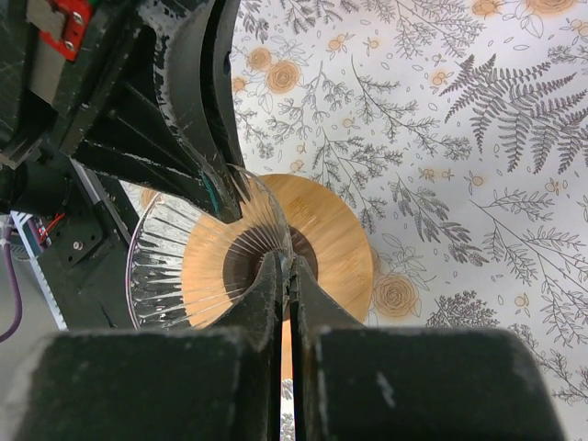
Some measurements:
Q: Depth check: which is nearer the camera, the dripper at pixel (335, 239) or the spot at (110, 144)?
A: The spot at (110, 144)
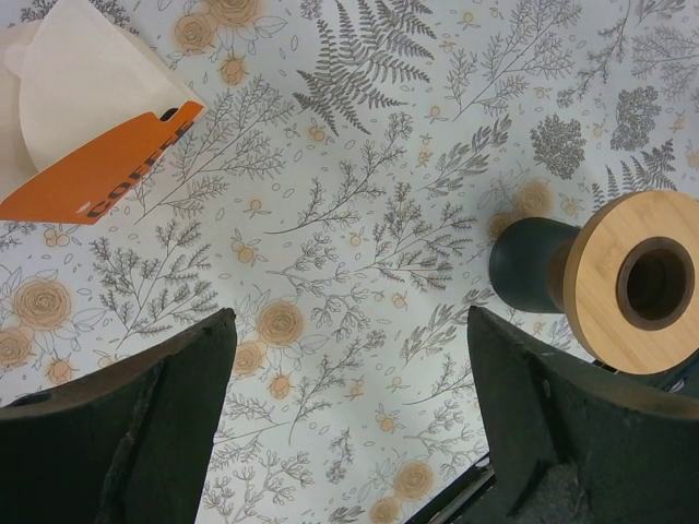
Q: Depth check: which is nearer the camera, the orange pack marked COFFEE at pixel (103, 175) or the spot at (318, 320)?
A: The orange pack marked COFFEE at pixel (103, 175)
